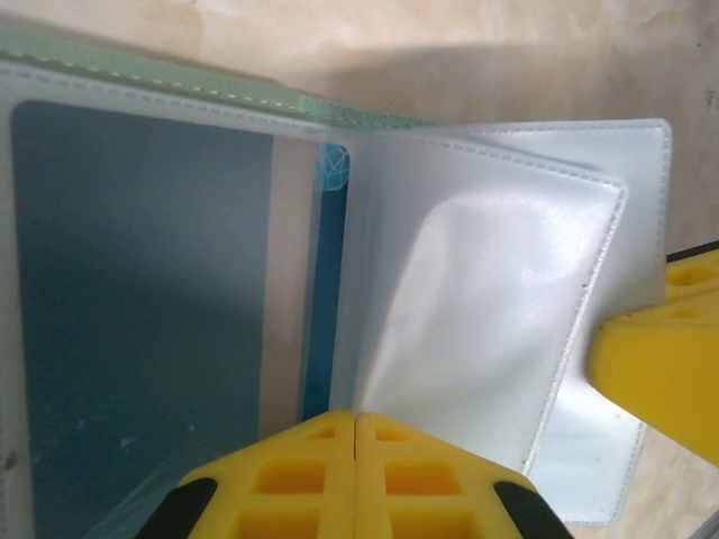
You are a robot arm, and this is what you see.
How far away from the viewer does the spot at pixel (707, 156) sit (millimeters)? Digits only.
170
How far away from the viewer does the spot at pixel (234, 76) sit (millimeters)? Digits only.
82
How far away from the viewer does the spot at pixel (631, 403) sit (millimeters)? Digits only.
87
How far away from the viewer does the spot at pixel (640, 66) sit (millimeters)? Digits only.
141
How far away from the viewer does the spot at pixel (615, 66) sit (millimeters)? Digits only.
135
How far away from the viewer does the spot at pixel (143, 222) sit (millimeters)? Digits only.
78
